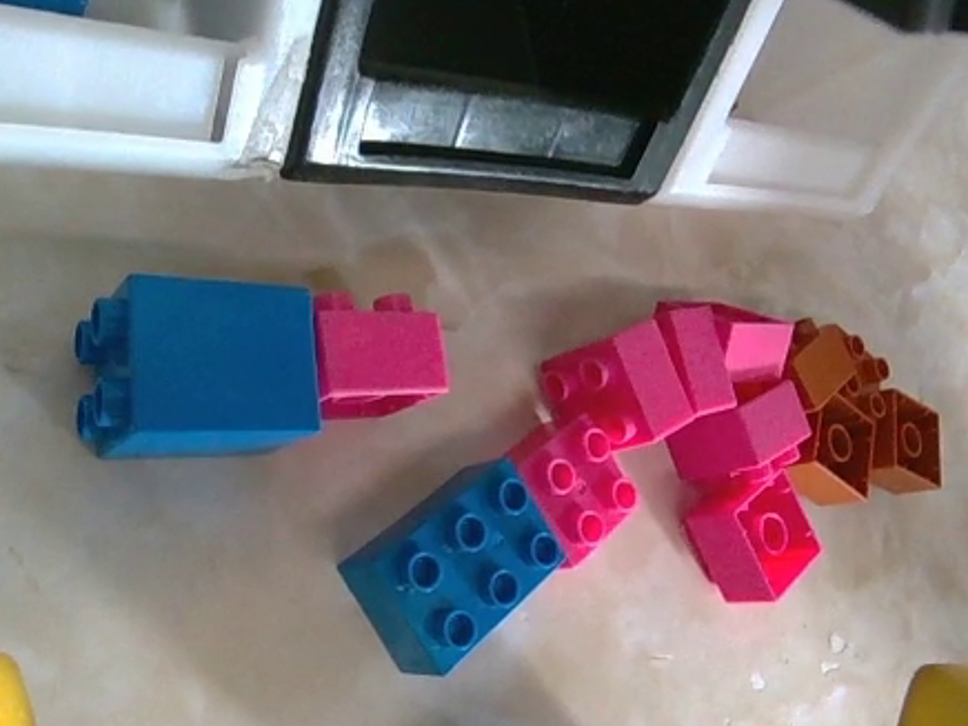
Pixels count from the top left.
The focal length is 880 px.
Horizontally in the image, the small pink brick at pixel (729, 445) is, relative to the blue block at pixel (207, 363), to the right.
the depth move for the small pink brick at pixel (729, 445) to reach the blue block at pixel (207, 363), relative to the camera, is closer
